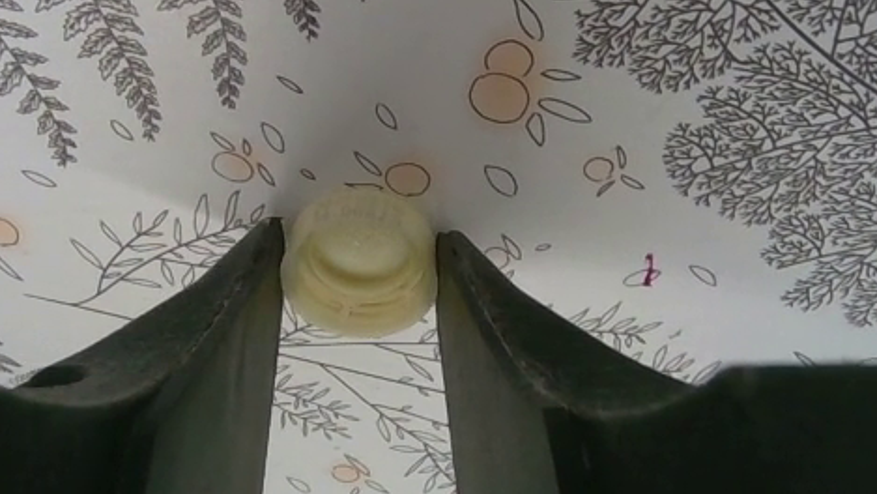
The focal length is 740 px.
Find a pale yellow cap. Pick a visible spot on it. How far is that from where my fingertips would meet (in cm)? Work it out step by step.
Where the fingertips would meet: at (357, 241), depth ≈ 14.9 cm
Pale yellow cap: at (356, 272), depth ≈ 14.0 cm
Forward = object depth - fingertip depth = 14.0 - 14.9 = -0.9 cm
Right of the fingertips ≈ 0.0 cm
Down from the fingertips ≈ 0.5 cm
Total distance = √(forward² + right² + down²) = √((-0.9)² + 0.0² + 0.5²) = 1.0 cm
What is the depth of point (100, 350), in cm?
8.4
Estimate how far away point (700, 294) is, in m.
0.15
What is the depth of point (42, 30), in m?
0.13
